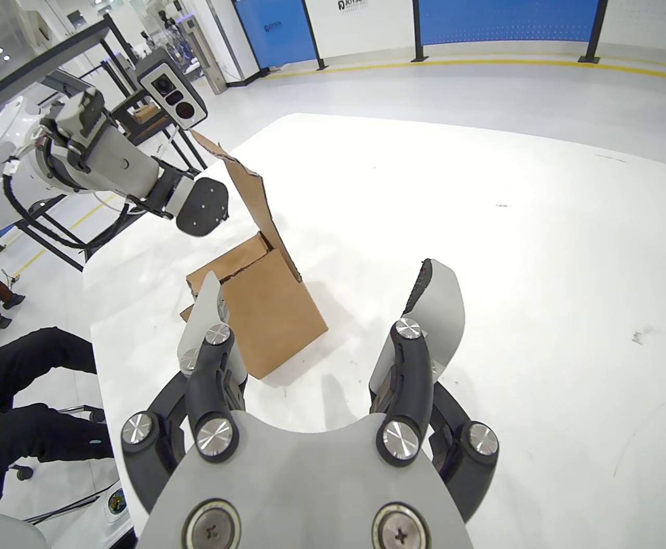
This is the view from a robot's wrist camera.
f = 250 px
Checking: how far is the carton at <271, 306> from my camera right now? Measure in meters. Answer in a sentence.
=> The carton at <271, 306> appears at a camera distance of 0.195 m.
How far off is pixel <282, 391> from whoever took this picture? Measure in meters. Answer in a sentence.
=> The estimated depth of pixel <282, 391> from the camera is 0.214 m.
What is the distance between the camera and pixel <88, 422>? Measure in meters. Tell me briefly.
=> Pixel <88, 422> appears at a camera distance of 0.690 m.
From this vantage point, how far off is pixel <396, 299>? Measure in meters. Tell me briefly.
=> The depth of pixel <396, 299> is 0.232 m.
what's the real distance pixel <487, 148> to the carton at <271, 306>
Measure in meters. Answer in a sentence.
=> The distance from pixel <487, 148> to the carton at <271, 306> is 0.344 m.
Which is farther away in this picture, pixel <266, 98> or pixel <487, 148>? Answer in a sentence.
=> In terms of distance to the camera, between pixel <266, 98> and pixel <487, 148> the larger belongs to pixel <266, 98>.
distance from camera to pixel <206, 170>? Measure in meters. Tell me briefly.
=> The distance from the camera to pixel <206, 170> is 0.563 m.
